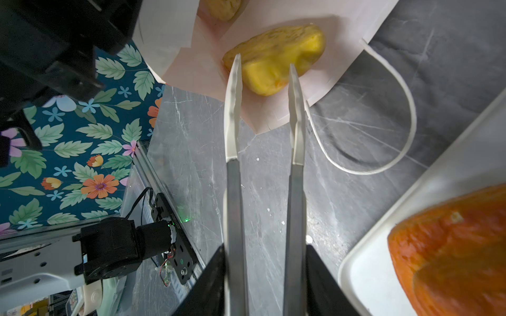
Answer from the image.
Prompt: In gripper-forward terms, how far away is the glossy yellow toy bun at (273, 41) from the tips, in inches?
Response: 5.5

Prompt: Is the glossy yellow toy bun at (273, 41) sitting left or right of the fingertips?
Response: right

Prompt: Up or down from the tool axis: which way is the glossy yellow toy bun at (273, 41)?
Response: up

